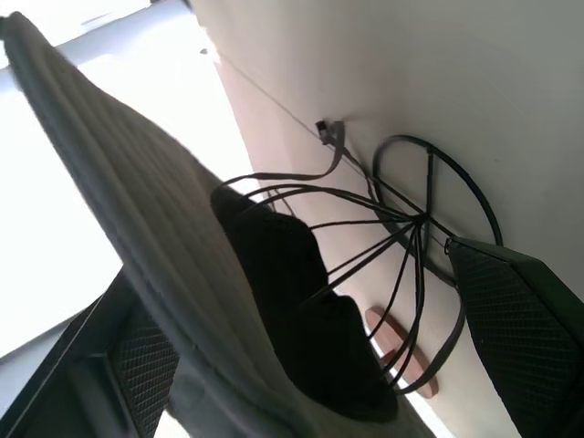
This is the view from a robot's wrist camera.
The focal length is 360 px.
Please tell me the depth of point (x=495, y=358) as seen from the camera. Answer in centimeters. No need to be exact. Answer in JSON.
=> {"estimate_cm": 8}
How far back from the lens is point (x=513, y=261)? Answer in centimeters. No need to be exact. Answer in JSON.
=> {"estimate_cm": 7}
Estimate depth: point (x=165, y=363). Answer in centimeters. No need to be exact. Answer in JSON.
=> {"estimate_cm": 7}
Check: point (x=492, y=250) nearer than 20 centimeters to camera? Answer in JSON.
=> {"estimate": true}
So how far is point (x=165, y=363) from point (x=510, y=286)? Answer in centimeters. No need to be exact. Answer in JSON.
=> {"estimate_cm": 7}
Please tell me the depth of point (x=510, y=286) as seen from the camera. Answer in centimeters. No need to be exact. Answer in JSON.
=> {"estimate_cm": 7}
